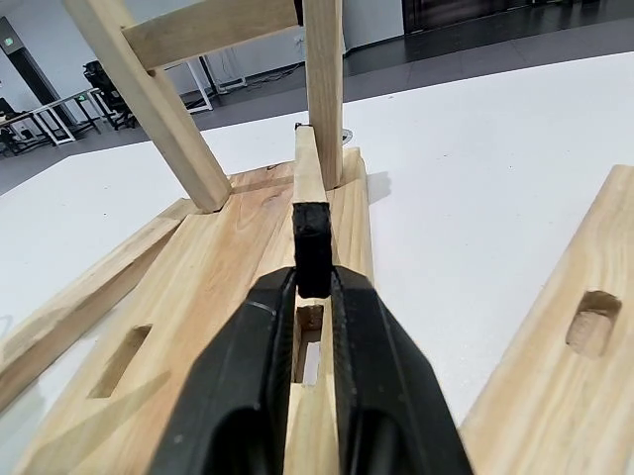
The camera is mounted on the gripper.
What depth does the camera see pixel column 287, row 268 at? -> 9.6 cm
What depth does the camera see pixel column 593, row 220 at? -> 13.8 cm
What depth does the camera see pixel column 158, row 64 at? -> 18.6 cm
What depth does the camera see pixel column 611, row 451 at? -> 7.3 cm
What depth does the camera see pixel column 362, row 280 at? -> 8.6 cm
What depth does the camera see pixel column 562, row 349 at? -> 9.8 cm
